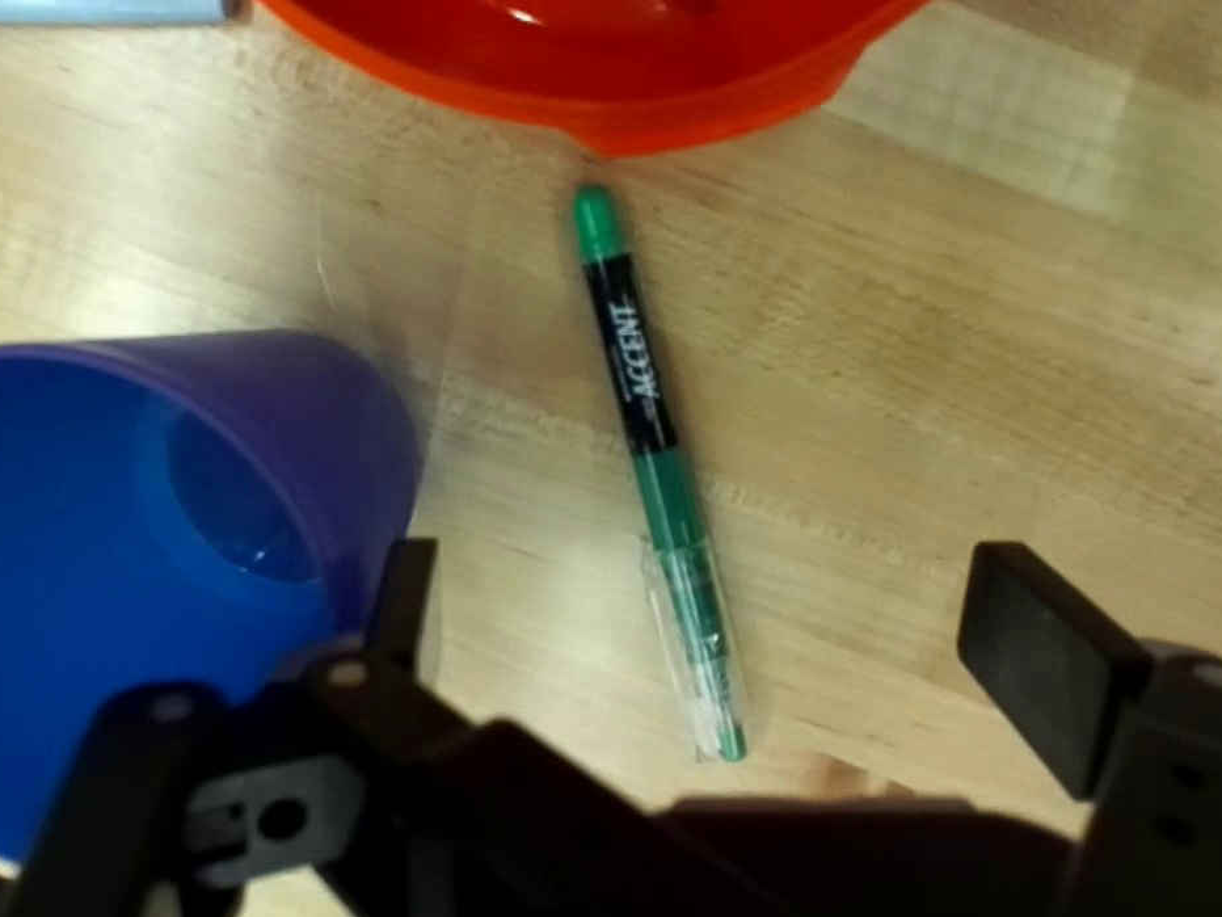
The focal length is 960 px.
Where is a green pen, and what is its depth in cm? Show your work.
Location: (668, 486)
Edge pixels: (599, 186), (722, 760)
Apparent span = √((722 - 599)² + (760 - 186)²) = 587 px
Actual span ≈ 13.1 cm
Depth = focal length · actual span / apparent span = 960 · 13.1 / 587 = 21.4 cm
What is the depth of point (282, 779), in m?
0.109
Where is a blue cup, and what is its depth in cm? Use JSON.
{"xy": [16, 526], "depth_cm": 18.0}
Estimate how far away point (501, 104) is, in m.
0.126
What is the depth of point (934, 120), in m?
0.192
